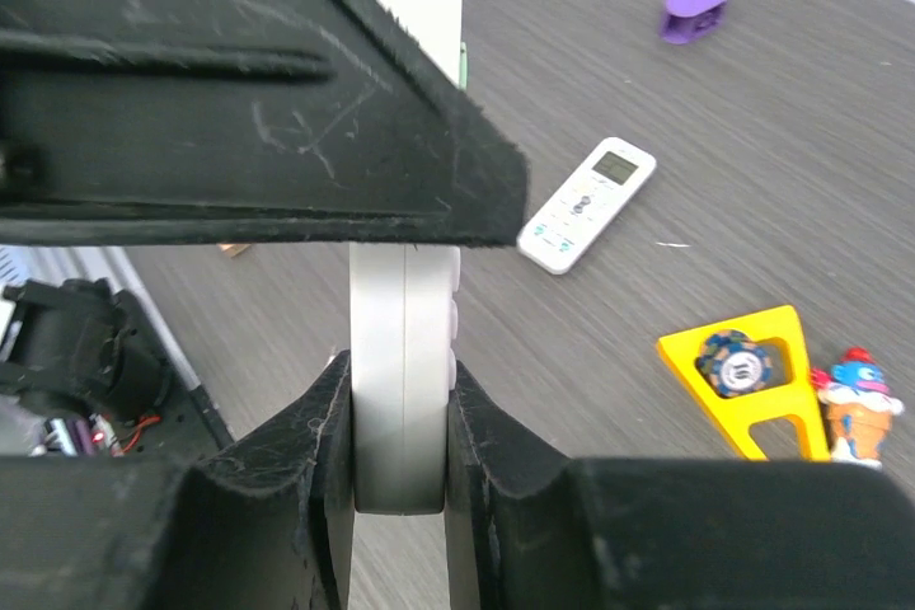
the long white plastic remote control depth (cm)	44
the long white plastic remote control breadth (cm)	5
